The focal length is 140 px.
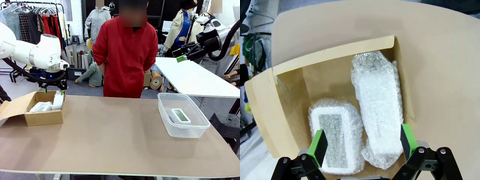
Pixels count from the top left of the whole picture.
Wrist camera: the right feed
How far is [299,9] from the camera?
0.744 ft

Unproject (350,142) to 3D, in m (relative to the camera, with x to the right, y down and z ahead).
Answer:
(-0.017, 0.086, 0.222)

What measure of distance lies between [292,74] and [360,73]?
13.9cm

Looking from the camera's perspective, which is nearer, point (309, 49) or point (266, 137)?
point (309, 49)

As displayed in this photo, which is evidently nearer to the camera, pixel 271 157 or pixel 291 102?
pixel 291 102

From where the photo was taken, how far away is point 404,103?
0.179 metres

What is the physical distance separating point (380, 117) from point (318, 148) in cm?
9.4

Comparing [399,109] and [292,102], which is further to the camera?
[292,102]

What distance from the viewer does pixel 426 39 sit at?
211 mm

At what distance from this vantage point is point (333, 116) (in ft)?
0.711

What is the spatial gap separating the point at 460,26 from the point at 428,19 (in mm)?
72

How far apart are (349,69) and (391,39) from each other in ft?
0.395

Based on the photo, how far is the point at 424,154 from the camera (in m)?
0.090

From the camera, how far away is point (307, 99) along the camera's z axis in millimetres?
270

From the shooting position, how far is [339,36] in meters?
0.233

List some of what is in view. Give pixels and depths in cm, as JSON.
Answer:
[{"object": "box", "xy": [289, 85], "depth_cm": 21.8}]

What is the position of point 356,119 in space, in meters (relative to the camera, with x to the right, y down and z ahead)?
(-0.007, 0.045, 0.224)

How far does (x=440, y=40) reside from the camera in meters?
0.207
